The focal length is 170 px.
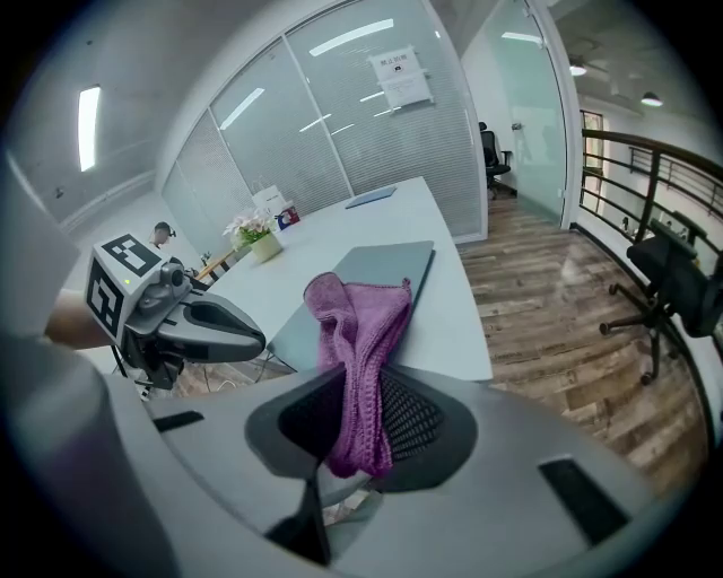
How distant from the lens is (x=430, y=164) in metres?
1.206

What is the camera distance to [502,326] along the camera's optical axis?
2.673ft

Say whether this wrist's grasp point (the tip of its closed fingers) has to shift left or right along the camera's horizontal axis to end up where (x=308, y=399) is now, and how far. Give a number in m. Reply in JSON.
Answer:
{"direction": "left", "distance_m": 0.018}

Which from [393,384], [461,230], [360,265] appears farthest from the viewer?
[461,230]

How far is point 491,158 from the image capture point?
2.118 metres

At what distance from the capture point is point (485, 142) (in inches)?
79.09

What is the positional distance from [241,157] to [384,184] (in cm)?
162.0

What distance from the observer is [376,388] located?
0.323ft

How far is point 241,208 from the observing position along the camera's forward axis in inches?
71.03

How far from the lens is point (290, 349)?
17.6 centimetres

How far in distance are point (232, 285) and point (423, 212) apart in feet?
2.145

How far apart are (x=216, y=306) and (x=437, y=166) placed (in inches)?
65.13

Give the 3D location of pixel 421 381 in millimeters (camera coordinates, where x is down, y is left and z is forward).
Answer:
(50, -30, 78)

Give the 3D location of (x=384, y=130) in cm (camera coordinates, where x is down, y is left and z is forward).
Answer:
(-124.3, -17.0, 110.3)

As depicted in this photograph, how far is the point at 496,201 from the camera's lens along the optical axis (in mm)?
2062

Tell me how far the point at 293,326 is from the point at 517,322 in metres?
1.159

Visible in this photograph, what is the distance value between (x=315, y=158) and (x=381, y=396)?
180.8 cm

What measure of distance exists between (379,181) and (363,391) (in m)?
1.634

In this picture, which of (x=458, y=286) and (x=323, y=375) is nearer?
(x=323, y=375)

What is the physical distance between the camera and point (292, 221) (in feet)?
3.433

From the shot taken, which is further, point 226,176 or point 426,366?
point 226,176

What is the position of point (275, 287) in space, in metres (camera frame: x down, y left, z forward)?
(0.007, 0.192, 0.348)

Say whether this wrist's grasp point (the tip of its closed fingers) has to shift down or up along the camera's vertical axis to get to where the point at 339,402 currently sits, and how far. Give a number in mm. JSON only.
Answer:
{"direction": "down", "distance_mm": 20}

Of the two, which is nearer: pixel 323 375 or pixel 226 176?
pixel 323 375

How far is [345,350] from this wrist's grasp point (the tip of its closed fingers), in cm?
1.1

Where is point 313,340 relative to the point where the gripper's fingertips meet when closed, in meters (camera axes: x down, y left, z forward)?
(0.007, 0.047, 0.068)

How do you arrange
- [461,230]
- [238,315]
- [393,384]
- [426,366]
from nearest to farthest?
[393,384] → [426,366] → [238,315] → [461,230]
